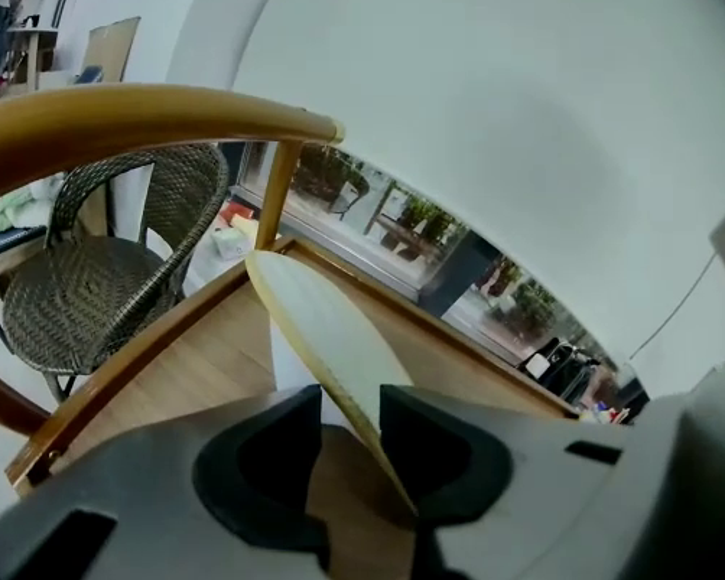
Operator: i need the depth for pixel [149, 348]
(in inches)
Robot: 3.7
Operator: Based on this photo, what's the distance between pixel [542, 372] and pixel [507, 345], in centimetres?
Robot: 30.2
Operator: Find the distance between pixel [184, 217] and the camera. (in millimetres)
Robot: 381
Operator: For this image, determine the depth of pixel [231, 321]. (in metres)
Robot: 0.143
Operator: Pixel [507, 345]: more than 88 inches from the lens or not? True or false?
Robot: false
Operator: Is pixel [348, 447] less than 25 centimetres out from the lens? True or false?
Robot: true
